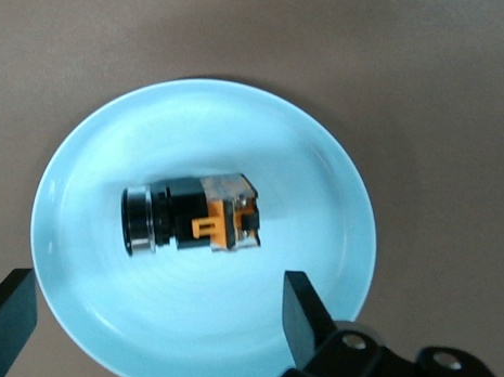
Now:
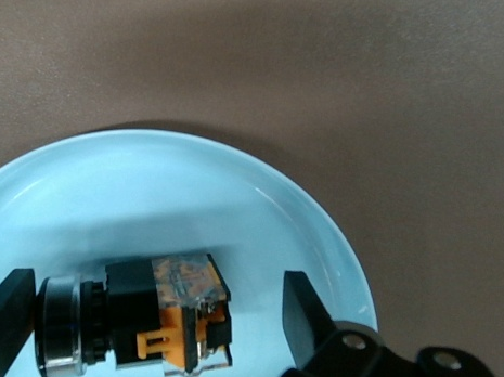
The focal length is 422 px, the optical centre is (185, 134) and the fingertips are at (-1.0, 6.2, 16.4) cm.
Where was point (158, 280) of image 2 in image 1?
[205, 187]
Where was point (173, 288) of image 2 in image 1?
[217, 192]
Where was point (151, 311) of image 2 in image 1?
[202, 205]
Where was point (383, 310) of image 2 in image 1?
[381, 214]
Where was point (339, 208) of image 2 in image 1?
[346, 135]
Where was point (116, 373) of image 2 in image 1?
[178, 253]
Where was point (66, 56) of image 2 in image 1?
[134, 31]
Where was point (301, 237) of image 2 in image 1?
[316, 158]
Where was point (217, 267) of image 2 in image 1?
[248, 180]
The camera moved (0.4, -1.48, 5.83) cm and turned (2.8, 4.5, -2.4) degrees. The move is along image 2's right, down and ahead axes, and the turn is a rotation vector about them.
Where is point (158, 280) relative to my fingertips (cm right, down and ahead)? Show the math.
Same point in image 1: (205, 187)
Lens distortion: small
Corrected for the turn = (205, 187) rotated by (-2.8, -4.5, 2.4) degrees = (169, 208)
Parallax in y = 208 - 280 = -72 px
Pixels from centre = 208 - 134 = 74 px
Depth = (focal length * move down - pixels from centre * move ahead) / parallax = (422 * (-1.48) - 74 * 5.83) / (-72) = (-624.56 - 431.42) / (-72) = -1055.98 / (-72) = 14.7 cm
Right of the camera = (x - centre x) * depth / focal length = (158 - 185) * 14.7 / 422 = -0.9 cm
Down from the camera = (y - centre y) * depth / focal length = (280 - 134) * 14.7 / 422 = 5.1 cm
From the fingertips = (right, down, depth) - fingertips = (-0.9, 5.1, 14.7) - (-1.0, 6.2, 16.4) = (0.1, -1.1, -1.7) cm
If I closed now, would that point be between the fingertips? maybe
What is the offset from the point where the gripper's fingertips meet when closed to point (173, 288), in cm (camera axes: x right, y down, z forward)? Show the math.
Same point in image 1: (217, 192)
Lens distortion: small
Corrected for the turn = (217, 192) rotated by (-2.8, -4.5, 2.4) degrees = (181, 214)
Parallax in y = 214 - 288 = -74 px
Pixels from centre = 214 - 134 = 80 px
Depth = (focal length * move down - pixels from centre * move ahead) / parallax = (422 * (-1.48) - 80 * 5.83) / (-74) = (-624.56 - 466.4) / (-74) = -1090.96 / (-74) = 14.7 cm
Right of the camera = (x - centre x) * depth / focal length = (173 - 185) * 14.7 / 422 = -0.4 cm
Down from the camera = (y - centre y) * depth / focal length = (288 - 134) * 14.7 / 422 = 5.4 cm
From the fingertips = (right, down, depth) - fingertips = (-0.4, 5.4, 14.7) - (-1.0, 6.2, 16.4) = (0.6, -0.8, -1.7) cm
If I closed now, would that point be between the fingertips? yes
